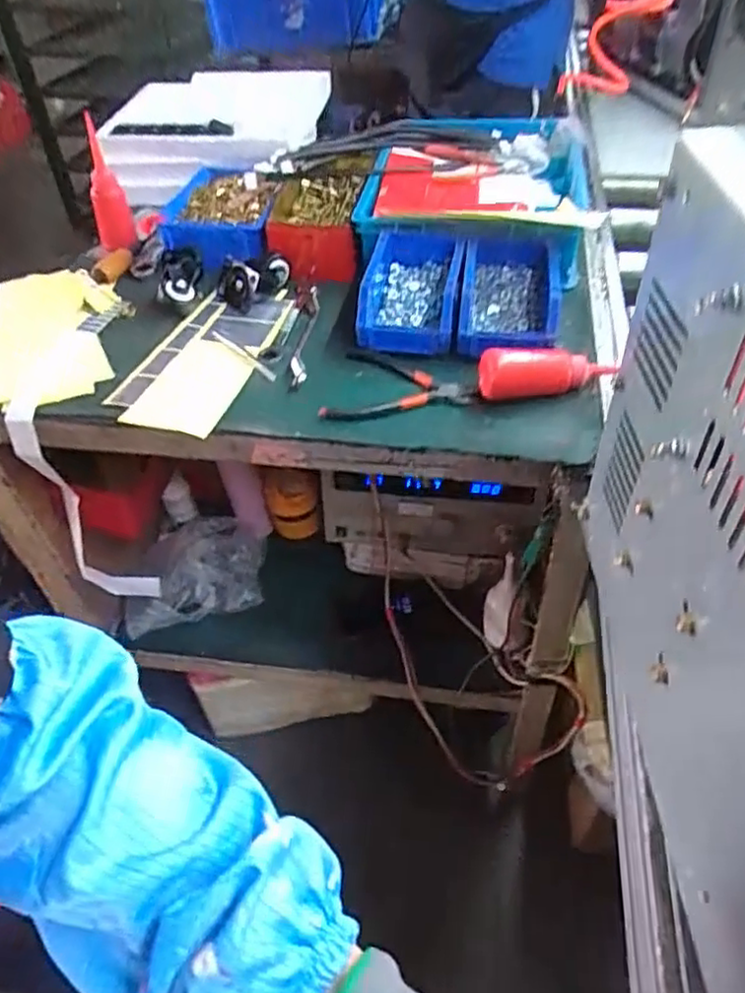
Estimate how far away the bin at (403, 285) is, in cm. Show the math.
Endpoints: (416, 231), (398, 354)
Physical span ~ 13.7 cm
Span in pixels = sqrt((416 - 398)**2 + (354 - 231)**2) = 124 px
Focal length ~ 680 px
Depth = focal length * physical span / span in pixels = 680 * 13.7 / 124 = 75.1 cm
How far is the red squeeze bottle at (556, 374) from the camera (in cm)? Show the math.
Endpoints: (477, 372), (617, 372)
Physical span ~ 13.7 cm
Span in pixels = 617 - 477 = 140 px
Depth = focal length * physical span / span in pixels = 680 * 13.7 / 140 = 66.5 cm
